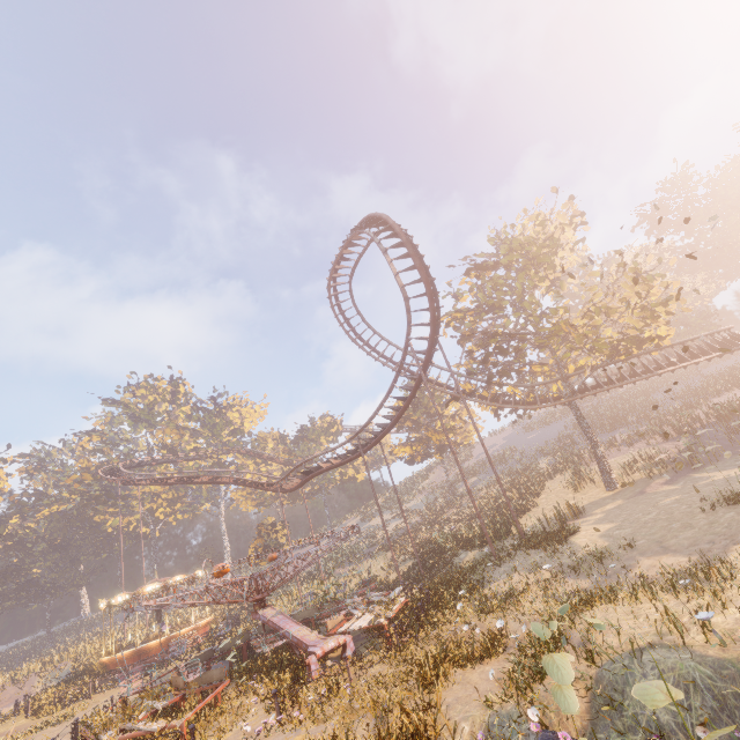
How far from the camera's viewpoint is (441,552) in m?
24.0

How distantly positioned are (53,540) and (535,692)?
83.2 meters

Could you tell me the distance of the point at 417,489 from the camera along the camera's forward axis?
62594 millimetres

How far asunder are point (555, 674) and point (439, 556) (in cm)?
2090

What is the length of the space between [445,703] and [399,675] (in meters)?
2.39

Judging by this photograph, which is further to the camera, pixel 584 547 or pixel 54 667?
pixel 54 667

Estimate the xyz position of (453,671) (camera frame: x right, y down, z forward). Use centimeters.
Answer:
(206, 742, 911)

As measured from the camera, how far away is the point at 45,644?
60094mm

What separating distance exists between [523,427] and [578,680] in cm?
6948

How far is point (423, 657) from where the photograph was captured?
34.2 feet

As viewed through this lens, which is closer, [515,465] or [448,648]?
[448,648]

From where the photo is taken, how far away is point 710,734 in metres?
2.71

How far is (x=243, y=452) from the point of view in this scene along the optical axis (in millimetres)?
63031

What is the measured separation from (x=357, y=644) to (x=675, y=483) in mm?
19199

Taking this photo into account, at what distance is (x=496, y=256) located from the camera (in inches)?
1073

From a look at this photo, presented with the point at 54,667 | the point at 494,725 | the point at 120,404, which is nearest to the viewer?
the point at 494,725

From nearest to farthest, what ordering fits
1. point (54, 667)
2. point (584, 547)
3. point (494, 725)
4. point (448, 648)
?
point (494, 725)
point (448, 648)
point (584, 547)
point (54, 667)

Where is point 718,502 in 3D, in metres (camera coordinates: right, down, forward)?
(12.68, 4.82, 13.46)

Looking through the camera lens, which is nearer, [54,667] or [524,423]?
[54,667]

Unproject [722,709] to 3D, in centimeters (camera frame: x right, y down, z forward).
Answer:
(445, 428, 467)

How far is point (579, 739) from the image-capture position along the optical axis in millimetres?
5102

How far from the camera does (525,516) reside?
92.4ft

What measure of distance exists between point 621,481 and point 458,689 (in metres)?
23.1
